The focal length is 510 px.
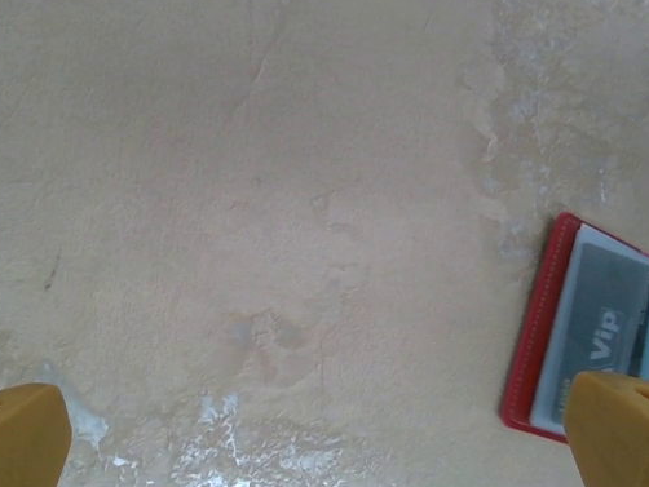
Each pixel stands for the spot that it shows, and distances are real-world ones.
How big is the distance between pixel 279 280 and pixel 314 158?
0.05m

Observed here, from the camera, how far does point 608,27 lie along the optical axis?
0.878ft

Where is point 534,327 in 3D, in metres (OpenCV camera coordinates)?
(0.099, 0.039, 0.242)

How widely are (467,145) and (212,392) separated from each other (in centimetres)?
15.7

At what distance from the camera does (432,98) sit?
0.23 m

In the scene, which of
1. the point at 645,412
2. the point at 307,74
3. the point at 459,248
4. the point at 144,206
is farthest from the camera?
the point at 459,248

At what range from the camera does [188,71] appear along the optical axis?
7.72 inches

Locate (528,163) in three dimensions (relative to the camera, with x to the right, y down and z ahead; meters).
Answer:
(0.100, -0.040, 0.248)

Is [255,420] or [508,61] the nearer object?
[255,420]

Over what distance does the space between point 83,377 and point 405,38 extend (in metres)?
0.20

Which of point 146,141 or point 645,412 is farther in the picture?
point 146,141

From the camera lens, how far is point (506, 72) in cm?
24.5

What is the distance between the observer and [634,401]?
8.0cm

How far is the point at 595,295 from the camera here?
0.25m

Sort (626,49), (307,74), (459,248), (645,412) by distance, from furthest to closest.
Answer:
(626,49) > (459,248) > (307,74) > (645,412)

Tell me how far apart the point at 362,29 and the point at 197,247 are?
121 millimetres

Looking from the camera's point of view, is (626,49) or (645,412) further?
(626,49)

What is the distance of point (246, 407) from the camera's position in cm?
20.2

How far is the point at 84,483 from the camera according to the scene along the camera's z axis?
182 mm

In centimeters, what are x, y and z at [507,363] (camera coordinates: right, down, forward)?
(8.6, 5.6, 24.2)

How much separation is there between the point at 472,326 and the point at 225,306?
11.4cm

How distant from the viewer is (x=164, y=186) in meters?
0.19

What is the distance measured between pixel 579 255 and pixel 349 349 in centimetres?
12.5
